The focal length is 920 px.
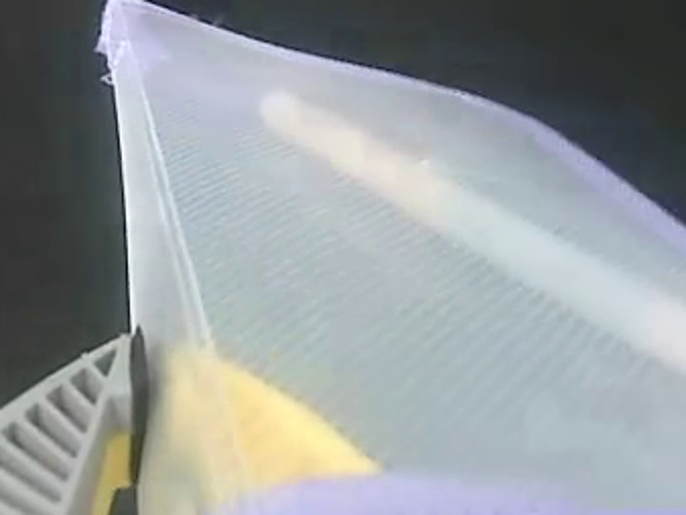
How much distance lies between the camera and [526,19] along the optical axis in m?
0.31

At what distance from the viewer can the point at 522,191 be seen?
27.6 cm

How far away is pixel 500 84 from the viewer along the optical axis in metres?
0.31

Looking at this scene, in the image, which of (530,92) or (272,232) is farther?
(530,92)

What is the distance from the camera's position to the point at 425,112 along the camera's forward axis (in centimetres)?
28.7

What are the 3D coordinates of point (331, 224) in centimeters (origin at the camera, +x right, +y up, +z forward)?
(-0.3, 0.8, 22.7)

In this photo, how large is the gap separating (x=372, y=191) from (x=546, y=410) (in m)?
0.07

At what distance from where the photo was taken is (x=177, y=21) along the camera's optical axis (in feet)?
0.93

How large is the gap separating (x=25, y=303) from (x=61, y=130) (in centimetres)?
5.5

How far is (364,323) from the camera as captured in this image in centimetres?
20.3

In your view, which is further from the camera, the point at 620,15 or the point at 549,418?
the point at 620,15

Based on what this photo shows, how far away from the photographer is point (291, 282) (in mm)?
204

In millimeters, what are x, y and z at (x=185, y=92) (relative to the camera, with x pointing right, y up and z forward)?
(-42, 45, 245)

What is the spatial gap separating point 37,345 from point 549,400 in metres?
0.15

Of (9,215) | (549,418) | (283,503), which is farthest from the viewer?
(9,215)

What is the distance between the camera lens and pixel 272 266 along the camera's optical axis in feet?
0.68

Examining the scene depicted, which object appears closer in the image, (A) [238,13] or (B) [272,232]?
(B) [272,232]

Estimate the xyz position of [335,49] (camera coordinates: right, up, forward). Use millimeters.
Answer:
(-2, 67, 297)

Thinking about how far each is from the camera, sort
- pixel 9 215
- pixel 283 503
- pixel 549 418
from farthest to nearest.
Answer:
pixel 9 215 > pixel 549 418 > pixel 283 503

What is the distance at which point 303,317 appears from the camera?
0.648 ft

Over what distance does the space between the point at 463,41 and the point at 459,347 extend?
134 millimetres

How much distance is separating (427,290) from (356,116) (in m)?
0.07
